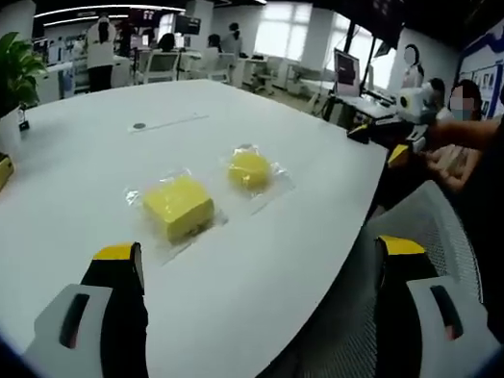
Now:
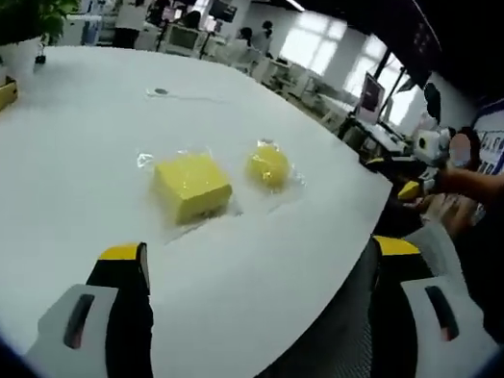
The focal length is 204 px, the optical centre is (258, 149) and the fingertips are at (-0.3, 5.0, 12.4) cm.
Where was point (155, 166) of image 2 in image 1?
[143, 199]
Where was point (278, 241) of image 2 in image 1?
[266, 240]
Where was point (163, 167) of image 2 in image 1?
[149, 199]
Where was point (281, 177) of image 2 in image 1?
[263, 176]
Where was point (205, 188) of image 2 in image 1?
[186, 208]
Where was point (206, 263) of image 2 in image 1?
[200, 274]
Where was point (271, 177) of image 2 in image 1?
[251, 180]
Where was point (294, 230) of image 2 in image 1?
[282, 225]
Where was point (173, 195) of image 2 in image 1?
[161, 221]
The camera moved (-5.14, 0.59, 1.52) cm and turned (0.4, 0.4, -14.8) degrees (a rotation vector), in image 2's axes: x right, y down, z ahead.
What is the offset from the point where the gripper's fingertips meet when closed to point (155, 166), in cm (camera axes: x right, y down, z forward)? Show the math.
In image 1: (143, 199)
Lens distortion: too large to triangulate
Depth ≈ 23.1 cm
Right of the camera ≈ -12.8 cm
Down from the camera ≈ 2.1 cm
From the fingertips = (right, down, depth) - fingertips = (-12.8, 2.1, 23.1) - (-0.3, 5.0, 12.4) = (-12.5, -2.9, 10.7) cm
Between the fingers? no
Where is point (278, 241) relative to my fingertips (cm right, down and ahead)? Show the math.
In image 1: (266, 240)
Lens distortion: too large to triangulate
Depth ≈ 26.3 cm
Right of the camera ≈ 2.8 cm
Down from the camera ≈ 12.9 cm
From the fingertips = (right, down, depth) - fingertips = (2.8, 12.9, 26.3) - (-0.3, 5.0, 12.4) = (3.1, 7.9, 13.9) cm
Between the fingers? no
